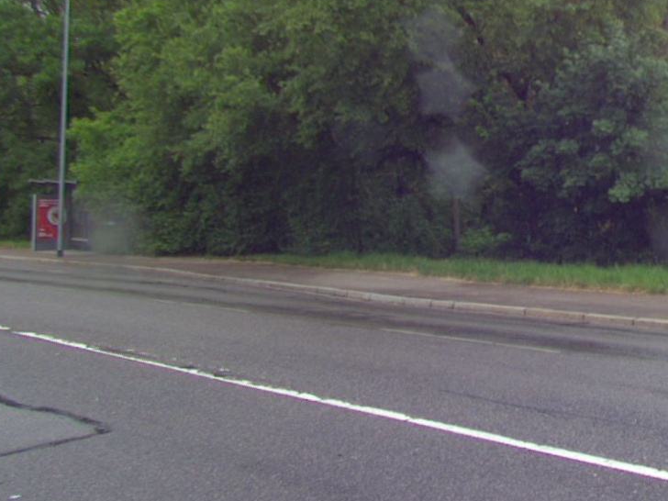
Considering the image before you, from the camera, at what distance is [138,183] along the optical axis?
33588 mm

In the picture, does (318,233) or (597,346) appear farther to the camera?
(318,233)

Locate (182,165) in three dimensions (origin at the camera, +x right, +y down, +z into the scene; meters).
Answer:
(-5.11, -2.94, 33.92)

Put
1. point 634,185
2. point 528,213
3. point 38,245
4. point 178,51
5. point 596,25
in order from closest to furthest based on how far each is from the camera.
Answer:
1. point 634,185
2. point 596,25
3. point 528,213
4. point 178,51
5. point 38,245

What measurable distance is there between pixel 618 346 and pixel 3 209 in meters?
43.7

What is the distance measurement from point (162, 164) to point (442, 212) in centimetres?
1038

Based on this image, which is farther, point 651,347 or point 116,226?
point 116,226

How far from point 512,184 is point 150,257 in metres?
16.2

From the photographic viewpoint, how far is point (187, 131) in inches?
1269

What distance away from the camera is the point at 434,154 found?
23.5 metres

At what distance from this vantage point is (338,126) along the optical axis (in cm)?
2484

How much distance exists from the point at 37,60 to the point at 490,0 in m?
30.3

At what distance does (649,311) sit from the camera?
44.2 feet

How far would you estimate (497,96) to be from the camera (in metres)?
20.7

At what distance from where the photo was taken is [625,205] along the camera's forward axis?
19787mm

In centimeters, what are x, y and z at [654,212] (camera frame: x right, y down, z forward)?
(743, -81, 2039)

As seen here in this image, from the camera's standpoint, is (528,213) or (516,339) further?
(528,213)

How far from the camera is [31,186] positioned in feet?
138

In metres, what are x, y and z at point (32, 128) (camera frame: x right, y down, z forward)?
(-16.75, -6.92, 57.32)

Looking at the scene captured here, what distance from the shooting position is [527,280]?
1829cm

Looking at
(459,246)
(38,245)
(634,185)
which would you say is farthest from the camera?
(38,245)

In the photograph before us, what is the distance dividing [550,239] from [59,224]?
2635 centimetres

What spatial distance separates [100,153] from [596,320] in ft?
113
